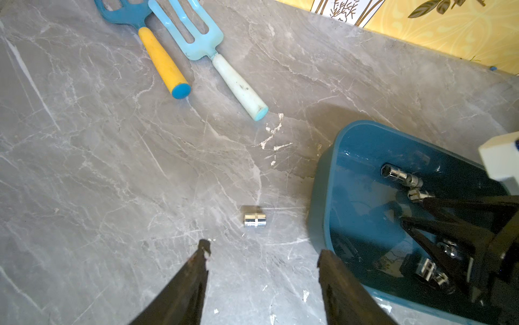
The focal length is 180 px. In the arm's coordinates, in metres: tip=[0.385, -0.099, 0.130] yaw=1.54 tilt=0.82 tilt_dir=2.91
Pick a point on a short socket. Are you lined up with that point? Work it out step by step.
Short socket: pixel (254, 220)
Spot straight below the gripper: (238, 241)
Gap right in the picture ≈ 0.016 m
Gap up in the picture ≈ 0.022 m
Picture right, in the arm's axes = (cos(yaw), sin(yaw)) = (cos(1.54), sin(1.54)) = (0.031, 1.000)
Picture up, in the arm's axes = (-sin(yaw), cos(yaw)) = (-1.000, 0.031)
Move = gap right × picture right + gap up × picture up = 0.016 × (0.031, 1.000) + 0.022 × (-1.000, 0.031) = (-0.022, 0.017) m
Target = tip + move = (0.385, -0.099) + (-0.022, 0.017) = (0.363, -0.082) m
Distance to move = √((-0.022)² + 0.017²) = 0.028 m
Lined up (within 0.02 m)? 0.028 ≥ 0.02, so no
